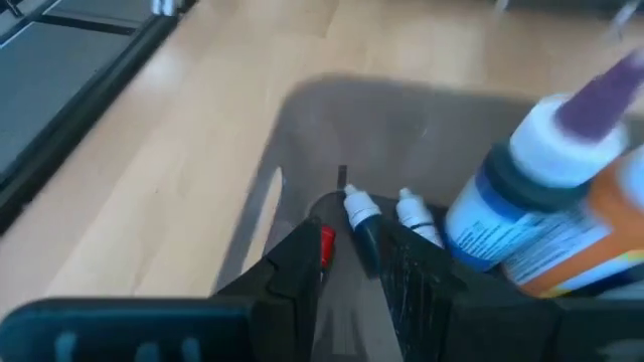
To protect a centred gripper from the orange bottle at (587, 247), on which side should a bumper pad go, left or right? right
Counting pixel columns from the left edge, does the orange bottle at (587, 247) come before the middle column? no
